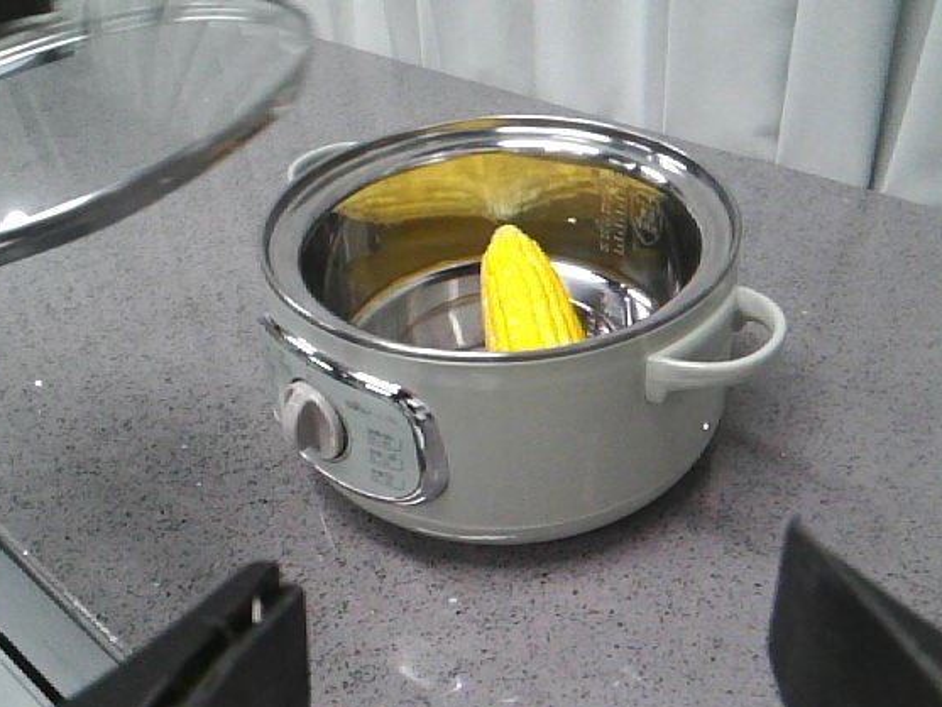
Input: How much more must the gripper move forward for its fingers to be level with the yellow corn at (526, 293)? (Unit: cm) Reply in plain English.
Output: Only counting the approach direction, the yellow corn at (526, 293) is forward of the fingertip plane by 32.9 cm.
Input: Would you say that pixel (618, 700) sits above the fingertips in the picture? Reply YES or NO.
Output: NO.
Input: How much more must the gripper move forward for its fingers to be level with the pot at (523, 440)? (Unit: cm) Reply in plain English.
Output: Only counting the approach direction, the pot at (523, 440) is forward of the fingertip plane by 22.7 cm.
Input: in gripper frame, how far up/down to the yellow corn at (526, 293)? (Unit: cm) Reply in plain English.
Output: The up/down move of the end effector in its own frame that lines it up with the yellow corn at (526, 293) is 3.7 cm down.
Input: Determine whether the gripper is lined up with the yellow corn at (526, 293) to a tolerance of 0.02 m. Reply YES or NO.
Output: NO.
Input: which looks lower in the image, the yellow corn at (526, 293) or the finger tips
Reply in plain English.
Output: In the image, the finger tips appear lower than the yellow corn at (526, 293).
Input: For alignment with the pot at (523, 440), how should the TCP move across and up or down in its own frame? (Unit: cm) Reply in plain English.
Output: Aligning the claw with the pot at (523, 440) in gripper coordinates takes 0.2 cm left and 7.5 cm down.
